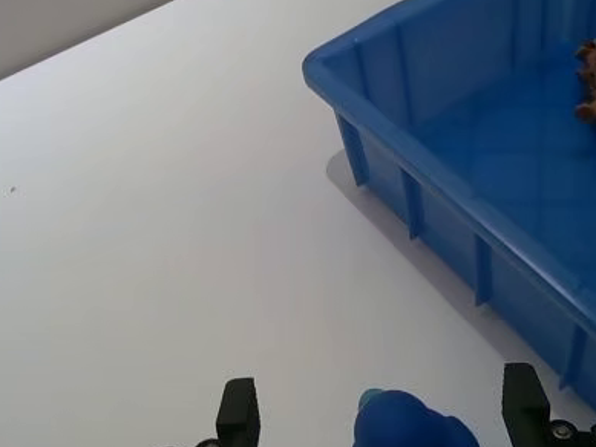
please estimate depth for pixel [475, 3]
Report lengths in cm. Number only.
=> 27.9
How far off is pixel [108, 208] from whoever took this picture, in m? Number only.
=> 0.329
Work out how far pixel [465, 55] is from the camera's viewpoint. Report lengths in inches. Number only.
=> 11.6
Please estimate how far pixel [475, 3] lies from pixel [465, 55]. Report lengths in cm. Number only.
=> 2.6
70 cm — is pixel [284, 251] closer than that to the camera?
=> yes
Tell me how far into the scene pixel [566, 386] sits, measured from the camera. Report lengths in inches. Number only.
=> 8.4
